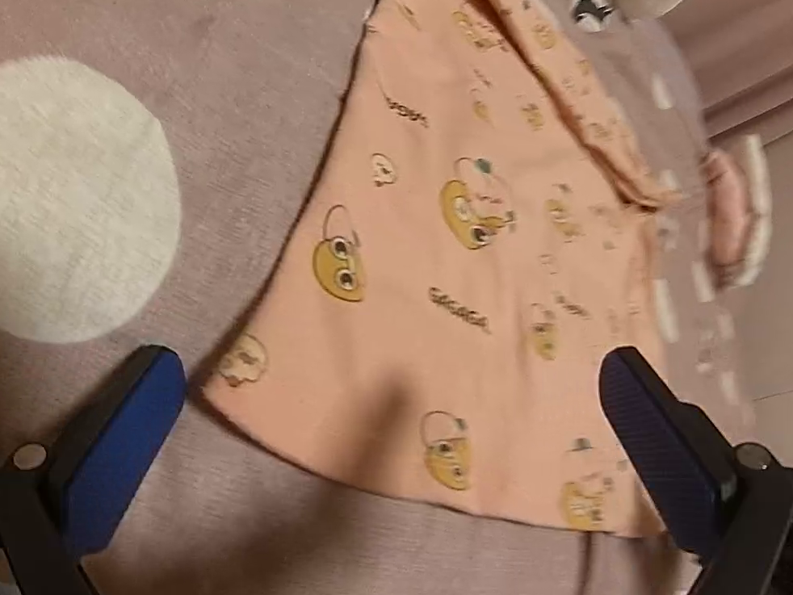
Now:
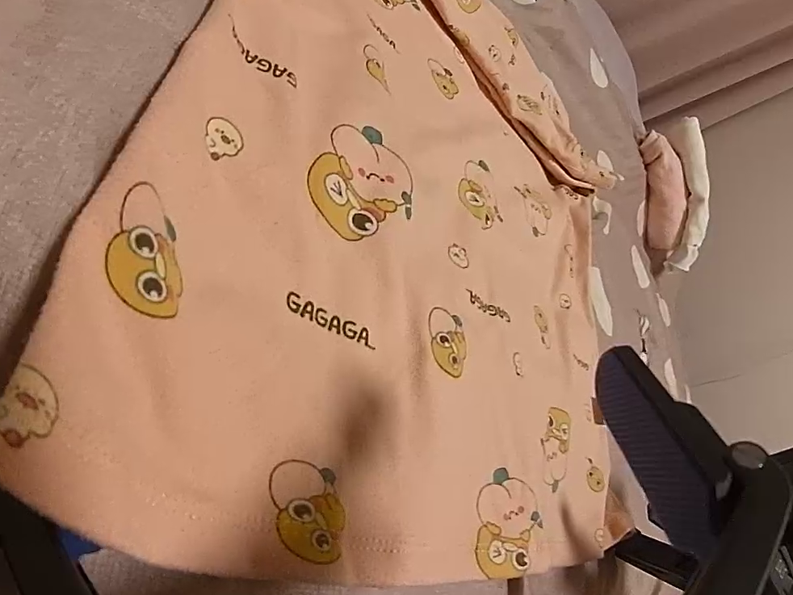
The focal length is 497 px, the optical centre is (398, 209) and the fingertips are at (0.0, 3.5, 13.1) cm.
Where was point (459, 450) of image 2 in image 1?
[552, 418]
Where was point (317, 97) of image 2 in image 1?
[442, 135]
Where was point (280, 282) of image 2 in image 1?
[426, 279]
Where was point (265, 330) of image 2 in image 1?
[417, 314]
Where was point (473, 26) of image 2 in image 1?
[551, 61]
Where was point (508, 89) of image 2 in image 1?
[583, 118]
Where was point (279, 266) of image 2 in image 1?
[424, 267]
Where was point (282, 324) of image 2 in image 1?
[427, 310]
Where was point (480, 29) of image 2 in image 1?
[556, 64]
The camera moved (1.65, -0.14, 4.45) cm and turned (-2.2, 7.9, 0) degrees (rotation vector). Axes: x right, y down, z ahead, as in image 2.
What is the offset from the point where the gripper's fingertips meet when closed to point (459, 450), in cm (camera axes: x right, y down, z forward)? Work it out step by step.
Match in image 1: (552, 418)
Lens distortion: significant, but it mostly cancels in the depth
Corrected for the turn = (552, 418) rotated by (2.2, -7.9, 0) degrees = (478, 390)
Parallax in y = 390 - 450 = -60 px
Pixels from centre = 390 - 209 = 181 px
Depth = (focal length · move down - pixels from centre · move ahead) / parallax = (497 · (-0.14) - 181 · 4.45) / (-60) = (-69.58 - 805.45) / (-60) = -875.03 / (-60) = 14.6 cm
Right of the camera ≈ 2.0 cm
Down from the camera ≈ 7.8 cm
From the fingertips = (right, down, depth) - fingertips = (2.0, 7.8, 14.6) - (0.0, 3.5, 13.1) = (2.0, 4.3, 1.5) cm
Is that point where the fingertips would close? no
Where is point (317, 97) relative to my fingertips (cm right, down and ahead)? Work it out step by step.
Match in image 1: (442, 135)
Lens distortion: small
Corrected for the turn = (442, 135) rotated by (2.2, -7.9, 0) degrees = (373, 116)
Parallax in x = 373 - 317 = 56 px
Pixels from centre = 373 - 398 = -25 px
Depth = (focal length · move right - pixels from centre · move ahead) / parallax = (497 · 1.65 - (-25) · 4.45) / 56 = (820.05 - (-111.25)) / 56 = 931.3 / 56 = 16.6 cm
Right of the camera ≈ -2.8 cm
Down from the camera ≈ -3.9 cm
From the fingertips = (right, down, depth) - fingertips = (-2.8, -3.9, 16.6) - (0.0, 3.5, 13.1) = (-2.8, -7.4, 3.5) cm
Is that point where the fingertips would close? no
